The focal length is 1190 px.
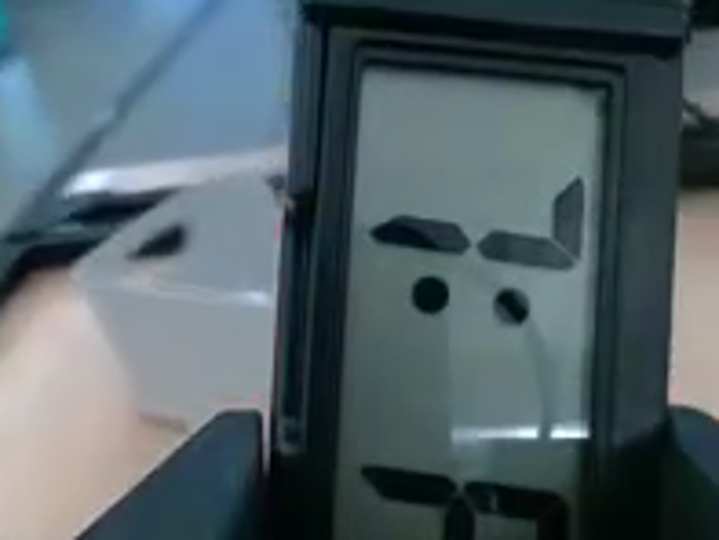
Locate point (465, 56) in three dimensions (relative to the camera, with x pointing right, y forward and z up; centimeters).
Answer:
(0.9, 10.3, 1.9)

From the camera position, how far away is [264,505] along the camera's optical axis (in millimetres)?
95

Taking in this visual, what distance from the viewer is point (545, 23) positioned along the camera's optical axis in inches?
4.04

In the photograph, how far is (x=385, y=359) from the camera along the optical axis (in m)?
0.101

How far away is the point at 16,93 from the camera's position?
432.8 cm

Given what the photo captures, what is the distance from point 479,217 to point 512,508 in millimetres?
25

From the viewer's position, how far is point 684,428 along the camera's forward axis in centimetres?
10.0

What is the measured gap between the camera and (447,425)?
0.101m

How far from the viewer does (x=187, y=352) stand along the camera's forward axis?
55.8 centimetres

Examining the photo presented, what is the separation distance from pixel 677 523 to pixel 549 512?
12 mm

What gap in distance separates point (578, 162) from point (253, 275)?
55.1cm

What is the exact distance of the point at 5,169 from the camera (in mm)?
3542

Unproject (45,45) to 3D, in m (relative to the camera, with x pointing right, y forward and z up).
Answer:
(-1.309, 4.888, 0.937)

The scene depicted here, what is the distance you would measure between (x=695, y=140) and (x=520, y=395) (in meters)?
0.682

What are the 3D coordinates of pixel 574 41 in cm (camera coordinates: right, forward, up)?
(1.9, 10.3, 2.0)

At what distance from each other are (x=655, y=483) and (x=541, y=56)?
3.8cm

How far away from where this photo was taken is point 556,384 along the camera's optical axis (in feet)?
0.333
